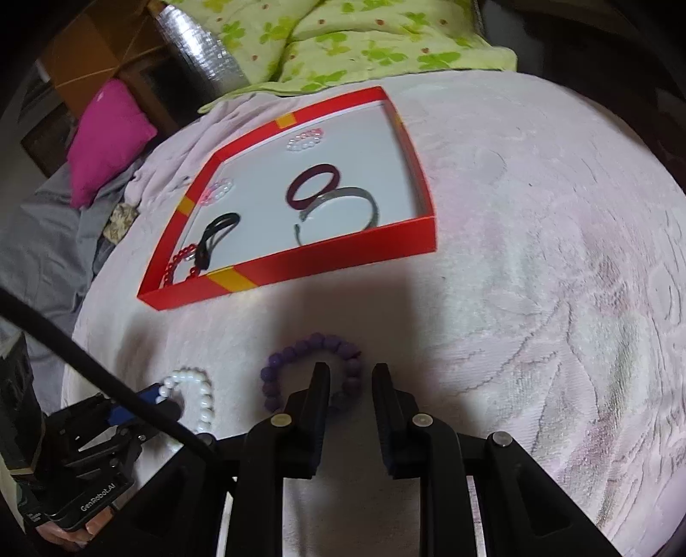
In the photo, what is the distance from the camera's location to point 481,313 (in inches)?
4.95

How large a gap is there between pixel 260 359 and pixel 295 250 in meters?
0.070

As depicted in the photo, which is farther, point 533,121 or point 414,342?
point 533,121

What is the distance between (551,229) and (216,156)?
16.89 inches

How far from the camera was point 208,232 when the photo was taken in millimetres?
222

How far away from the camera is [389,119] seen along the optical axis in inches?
9.60

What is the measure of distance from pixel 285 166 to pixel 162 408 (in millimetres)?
257

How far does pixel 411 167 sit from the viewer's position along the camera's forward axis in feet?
0.616

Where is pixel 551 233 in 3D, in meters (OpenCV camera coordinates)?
(0.136, -0.046, 0.133)

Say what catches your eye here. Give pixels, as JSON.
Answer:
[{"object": "black cable", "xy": [86, 355]}, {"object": "purple bead bracelet", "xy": [309, 345]}, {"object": "magenta pillow", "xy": [107, 137]}]

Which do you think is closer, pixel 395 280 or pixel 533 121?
pixel 395 280

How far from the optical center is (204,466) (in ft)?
0.179

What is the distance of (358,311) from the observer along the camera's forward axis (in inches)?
5.86

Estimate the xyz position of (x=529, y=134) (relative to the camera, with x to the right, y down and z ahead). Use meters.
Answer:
(0.190, -0.175, 0.184)

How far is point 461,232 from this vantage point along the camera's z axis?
152 millimetres

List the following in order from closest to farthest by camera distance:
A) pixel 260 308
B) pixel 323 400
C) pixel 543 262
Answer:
1. pixel 323 400
2. pixel 543 262
3. pixel 260 308

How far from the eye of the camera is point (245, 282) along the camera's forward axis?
0.573 feet

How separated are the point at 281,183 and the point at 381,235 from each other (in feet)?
0.502
